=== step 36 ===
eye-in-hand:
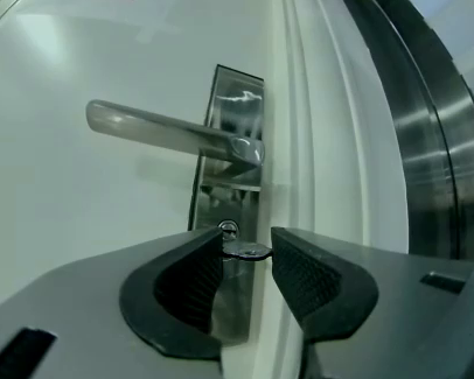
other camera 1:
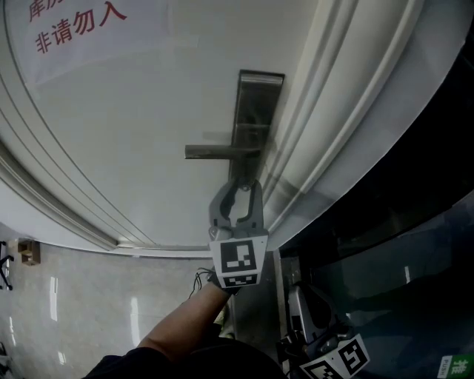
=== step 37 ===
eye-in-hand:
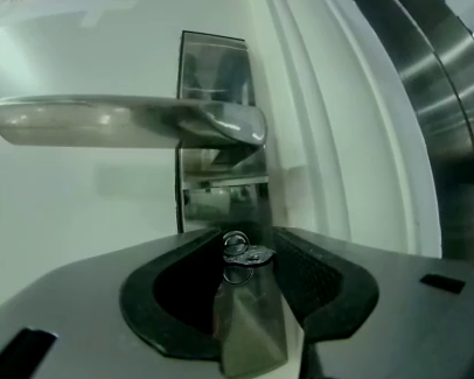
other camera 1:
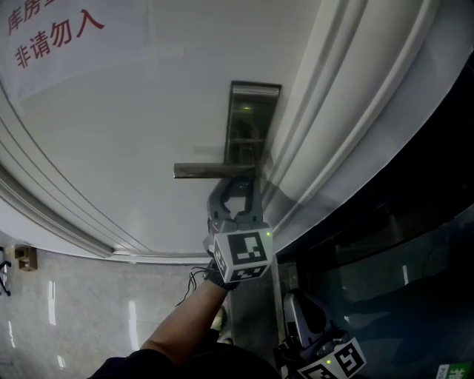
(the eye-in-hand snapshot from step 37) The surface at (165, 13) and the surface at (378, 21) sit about 44.7 centimeters from each other.
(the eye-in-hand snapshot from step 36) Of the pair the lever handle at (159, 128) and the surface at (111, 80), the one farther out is the surface at (111, 80).
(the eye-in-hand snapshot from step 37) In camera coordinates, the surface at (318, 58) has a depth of 12.1 centimeters.
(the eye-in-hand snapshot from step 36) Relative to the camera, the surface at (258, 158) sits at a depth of 14.2 centimeters.
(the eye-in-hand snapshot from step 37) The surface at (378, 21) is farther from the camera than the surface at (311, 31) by 8.4 centimeters.
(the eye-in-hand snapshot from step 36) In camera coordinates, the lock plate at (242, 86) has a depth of 18.9 centimeters.
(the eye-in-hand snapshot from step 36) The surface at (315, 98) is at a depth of 18.2 centimeters.
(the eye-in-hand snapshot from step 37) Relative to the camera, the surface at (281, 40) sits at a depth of 12.5 centimeters.
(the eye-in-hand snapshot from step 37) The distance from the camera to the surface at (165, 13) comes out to 11.8 centimeters.
